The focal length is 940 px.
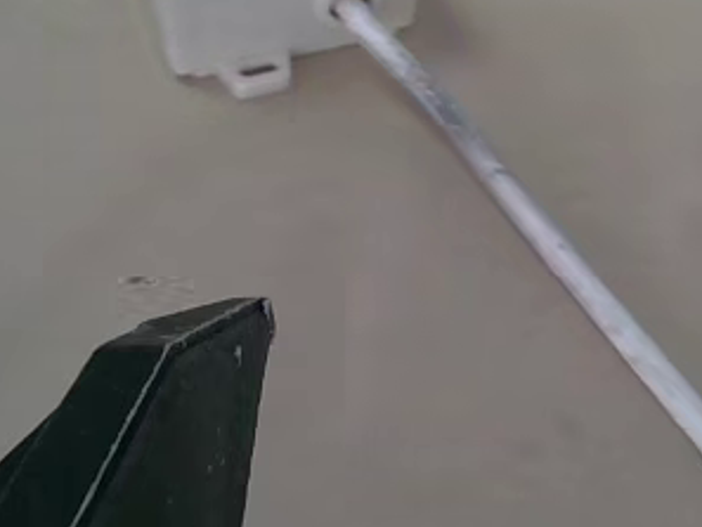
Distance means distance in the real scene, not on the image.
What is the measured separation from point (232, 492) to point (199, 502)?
0.01 meters

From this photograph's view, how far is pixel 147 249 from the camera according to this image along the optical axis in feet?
0.64

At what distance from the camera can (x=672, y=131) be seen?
22.3 cm

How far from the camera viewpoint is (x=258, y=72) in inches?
8.63

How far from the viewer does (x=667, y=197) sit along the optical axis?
0.685 feet

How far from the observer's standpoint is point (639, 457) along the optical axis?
0.569 ft

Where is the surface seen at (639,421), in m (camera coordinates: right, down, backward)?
(0.056, 0.031, -0.178)

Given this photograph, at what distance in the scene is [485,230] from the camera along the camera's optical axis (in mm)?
204

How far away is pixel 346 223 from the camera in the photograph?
8.01 inches

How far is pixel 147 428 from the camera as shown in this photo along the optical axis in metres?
0.07

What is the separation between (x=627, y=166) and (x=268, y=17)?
8.9 centimetres

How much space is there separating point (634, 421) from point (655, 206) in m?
0.06

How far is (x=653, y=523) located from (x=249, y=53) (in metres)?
0.13

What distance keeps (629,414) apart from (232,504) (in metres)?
0.11

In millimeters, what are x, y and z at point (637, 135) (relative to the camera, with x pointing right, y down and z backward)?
(69, -31, -220)

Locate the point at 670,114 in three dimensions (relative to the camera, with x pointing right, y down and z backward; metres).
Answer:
(0.080, -0.037, -0.226)

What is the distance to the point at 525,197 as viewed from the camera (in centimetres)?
20.2
